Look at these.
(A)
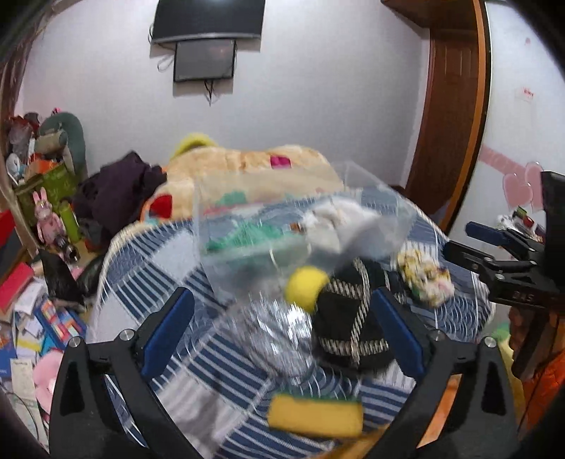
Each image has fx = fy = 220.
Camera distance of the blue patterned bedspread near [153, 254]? 0.271 m
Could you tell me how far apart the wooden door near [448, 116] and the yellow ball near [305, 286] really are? 2.303 m
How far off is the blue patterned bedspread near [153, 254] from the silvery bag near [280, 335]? 0.217 m
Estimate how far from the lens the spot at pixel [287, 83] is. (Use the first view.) 1.323 m
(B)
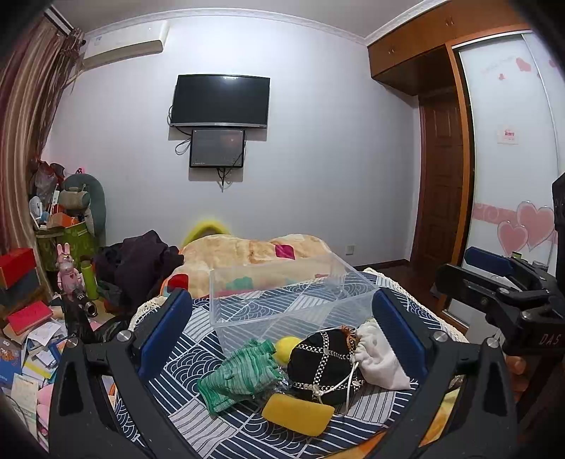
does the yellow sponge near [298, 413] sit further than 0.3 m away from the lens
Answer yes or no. no
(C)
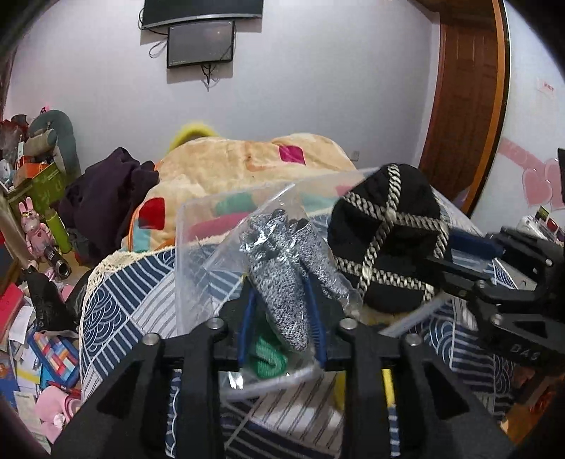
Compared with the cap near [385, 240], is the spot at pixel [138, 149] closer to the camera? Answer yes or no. no
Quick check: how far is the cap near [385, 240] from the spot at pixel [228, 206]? 0.137 m
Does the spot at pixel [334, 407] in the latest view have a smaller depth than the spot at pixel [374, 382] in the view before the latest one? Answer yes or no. yes
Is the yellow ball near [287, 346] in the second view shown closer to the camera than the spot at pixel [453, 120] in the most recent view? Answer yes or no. yes
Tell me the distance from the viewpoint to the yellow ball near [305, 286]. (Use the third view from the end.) 0.196 m
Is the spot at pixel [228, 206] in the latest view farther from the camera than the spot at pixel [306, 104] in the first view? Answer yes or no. no
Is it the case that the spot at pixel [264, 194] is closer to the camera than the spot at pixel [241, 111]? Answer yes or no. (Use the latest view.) yes
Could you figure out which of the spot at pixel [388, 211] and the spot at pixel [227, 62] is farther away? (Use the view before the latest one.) the spot at pixel [388, 211]
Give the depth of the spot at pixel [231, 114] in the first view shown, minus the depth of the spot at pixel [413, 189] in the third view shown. 1.216 m
